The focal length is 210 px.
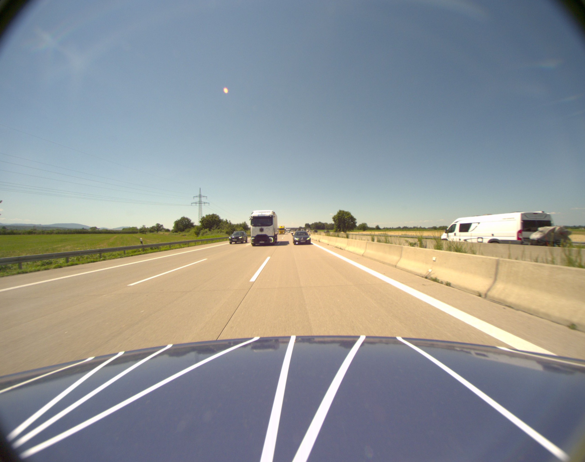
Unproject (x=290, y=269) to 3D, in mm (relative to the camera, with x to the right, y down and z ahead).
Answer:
(-121, 1532, 8647)

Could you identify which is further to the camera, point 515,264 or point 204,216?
point 204,216

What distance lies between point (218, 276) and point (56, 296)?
14.5 ft

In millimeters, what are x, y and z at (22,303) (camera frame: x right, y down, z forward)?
(-7079, 1830, 5369)

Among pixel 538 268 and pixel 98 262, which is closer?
pixel 538 268

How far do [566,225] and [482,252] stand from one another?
289 inches

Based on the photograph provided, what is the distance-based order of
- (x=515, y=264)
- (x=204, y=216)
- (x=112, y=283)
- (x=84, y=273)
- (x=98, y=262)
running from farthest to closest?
1. (x=204, y=216)
2. (x=98, y=262)
3. (x=84, y=273)
4. (x=112, y=283)
5. (x=515, y=264)

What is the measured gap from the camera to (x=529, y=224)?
1102cm

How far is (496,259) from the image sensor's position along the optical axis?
20.7 feet

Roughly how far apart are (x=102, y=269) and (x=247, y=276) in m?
8.52

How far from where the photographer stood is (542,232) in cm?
1040

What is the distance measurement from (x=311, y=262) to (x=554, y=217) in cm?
1207

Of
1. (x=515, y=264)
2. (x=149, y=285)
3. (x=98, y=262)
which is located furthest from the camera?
(x=98, y=262)

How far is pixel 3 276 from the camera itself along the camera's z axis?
9110 mm

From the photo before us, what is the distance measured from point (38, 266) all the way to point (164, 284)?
12.2m

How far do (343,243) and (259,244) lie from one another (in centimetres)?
966

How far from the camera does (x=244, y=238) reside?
2868 cm

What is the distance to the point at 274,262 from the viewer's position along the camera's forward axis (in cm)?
1076

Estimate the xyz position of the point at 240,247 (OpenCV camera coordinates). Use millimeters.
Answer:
(-5695, 1490, 22052)

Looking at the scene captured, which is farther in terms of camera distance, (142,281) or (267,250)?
(267,250)

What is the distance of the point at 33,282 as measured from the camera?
7.82 m

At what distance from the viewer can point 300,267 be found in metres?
9.21

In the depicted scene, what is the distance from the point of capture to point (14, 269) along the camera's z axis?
11204 millimetres
